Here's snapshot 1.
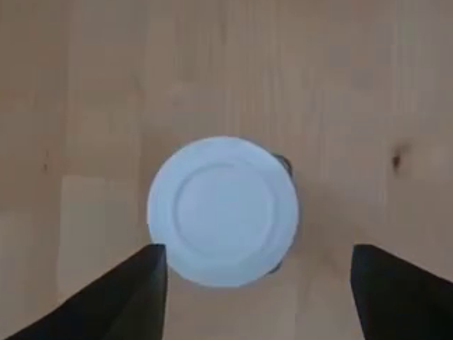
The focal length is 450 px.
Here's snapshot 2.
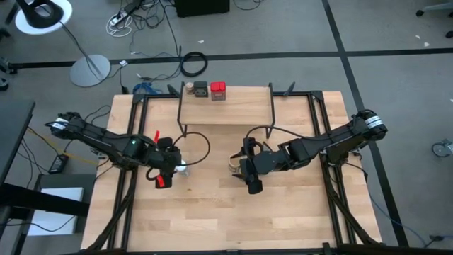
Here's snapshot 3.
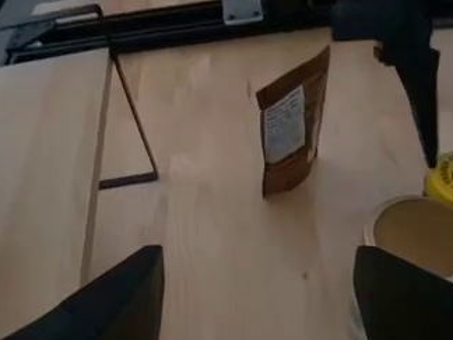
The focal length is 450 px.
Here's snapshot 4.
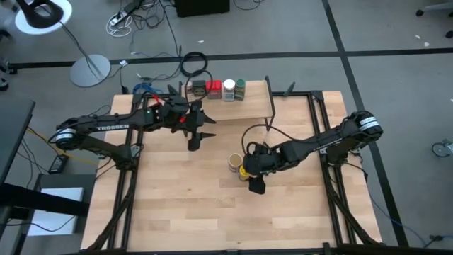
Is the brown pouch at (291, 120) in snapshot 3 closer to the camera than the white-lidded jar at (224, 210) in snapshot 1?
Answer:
no
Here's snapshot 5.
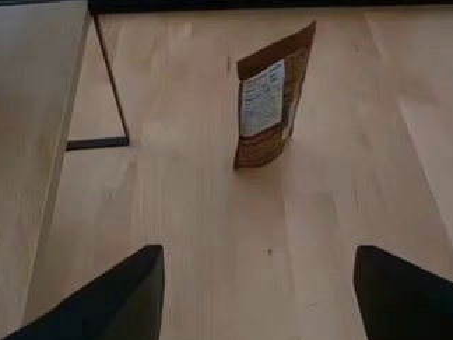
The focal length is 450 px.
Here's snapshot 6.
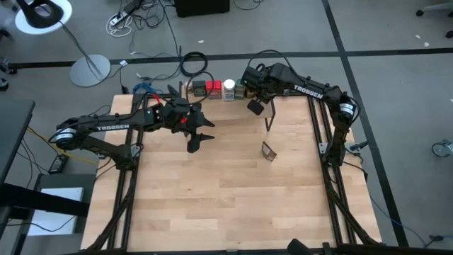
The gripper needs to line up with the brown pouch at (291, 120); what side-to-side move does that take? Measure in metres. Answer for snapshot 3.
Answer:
right 0.045
